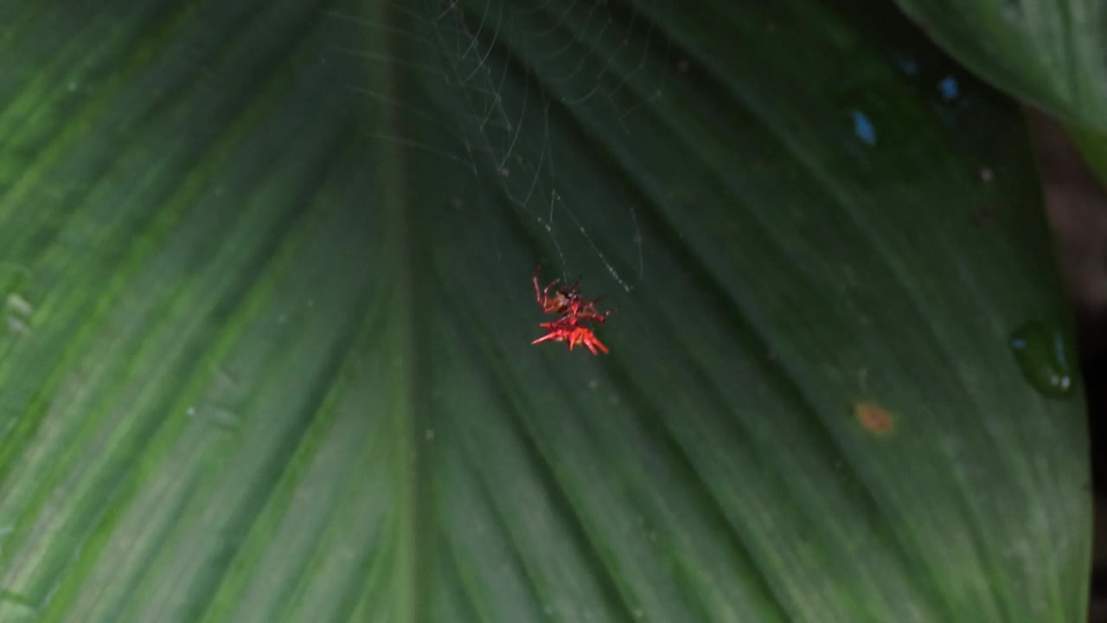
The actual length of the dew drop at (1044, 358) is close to one centimetre.
